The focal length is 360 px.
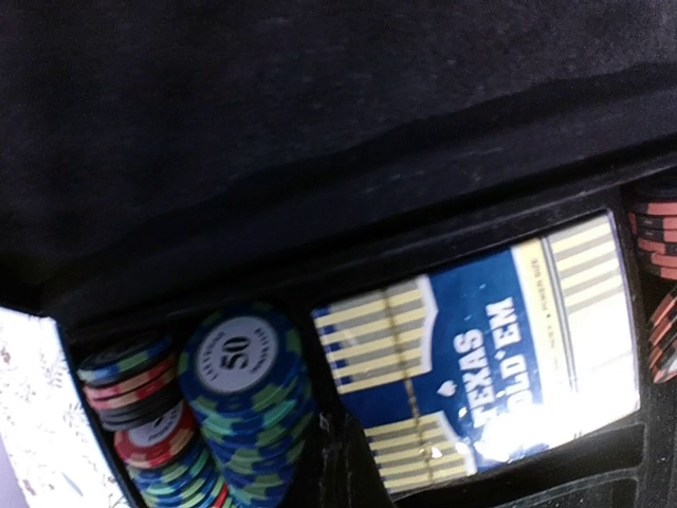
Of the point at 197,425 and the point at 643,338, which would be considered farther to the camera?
the point at 197,425

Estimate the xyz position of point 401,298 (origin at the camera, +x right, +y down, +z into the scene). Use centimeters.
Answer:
(1.7, 1.3, 9.3)

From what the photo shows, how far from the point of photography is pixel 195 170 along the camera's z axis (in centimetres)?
7.4

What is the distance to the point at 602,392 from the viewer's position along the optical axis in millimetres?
81

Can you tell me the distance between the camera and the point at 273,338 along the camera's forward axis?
0.101 metres

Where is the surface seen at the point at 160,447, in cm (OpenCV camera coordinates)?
(-5.7, 6.5, 9.7)

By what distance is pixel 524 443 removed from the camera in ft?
0.283

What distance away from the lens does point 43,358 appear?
0.504ft

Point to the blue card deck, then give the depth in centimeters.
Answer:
[481, 361], 8.9 centimeters

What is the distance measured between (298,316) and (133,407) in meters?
0.061

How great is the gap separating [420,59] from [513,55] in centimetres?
2.1

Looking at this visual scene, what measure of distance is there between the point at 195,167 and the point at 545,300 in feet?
0.306

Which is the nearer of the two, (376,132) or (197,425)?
(376,132)

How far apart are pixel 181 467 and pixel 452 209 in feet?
0.371

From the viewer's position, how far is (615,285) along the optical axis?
81mm

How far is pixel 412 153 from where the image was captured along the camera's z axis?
0.076m

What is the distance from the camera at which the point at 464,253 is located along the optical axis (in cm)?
9.0

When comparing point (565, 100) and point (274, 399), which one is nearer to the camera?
point (565, 100)
